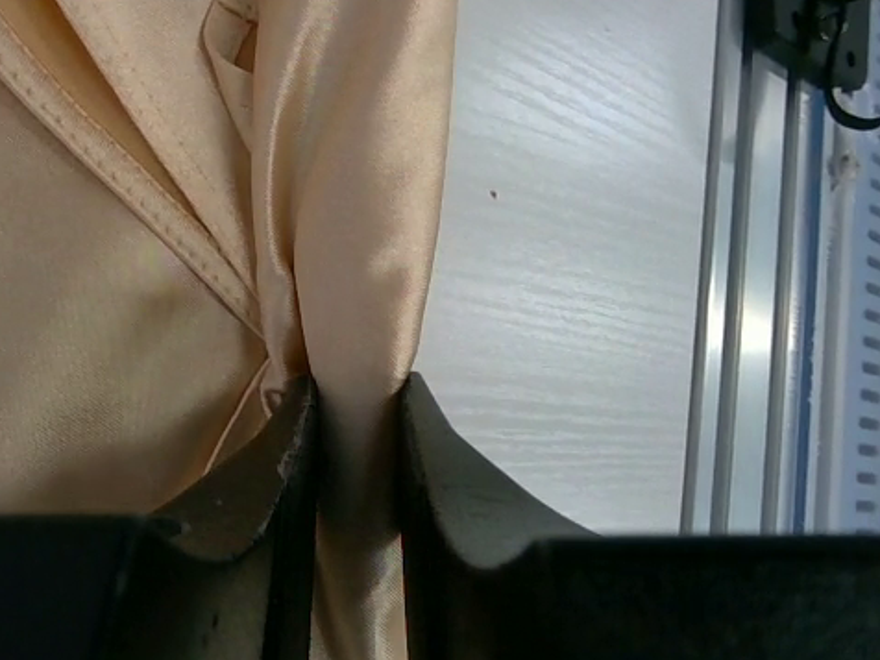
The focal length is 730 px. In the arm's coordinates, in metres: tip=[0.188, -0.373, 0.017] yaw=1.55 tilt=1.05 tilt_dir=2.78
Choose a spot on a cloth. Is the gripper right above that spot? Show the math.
Cloth: at (104, 113)
Where the gripper would land: (355, 391)
Offset right in the picture ≈ -0.049 m
Offset up in the picture ≈ 0.053 m
Picture right, in the arm's axes = (cos(yaw), sin(yaw)) = (cos(1.55), sin(1.55)) = (0.021, 1.000)
Picture up, in the arm's axes = (-sin(yaw), cos(yaw)) = (-1.000, 0.021)
Move = offset right × picture right + offset up × picture up = -0.049 × (0.021, 1.000) + 0.053 × (-1.000, 0.021) = (-0.054, -0.048) m
New position = tip + move = (0.188, -0.373) + (-0.054, -0.048) = (0.134, -0.421) m
Length of the move = √((-0.054)² + (-0.048)²) = 0.072 m
Lined up (within 0.02 m)? 0.072 ≥ 0.02, so no
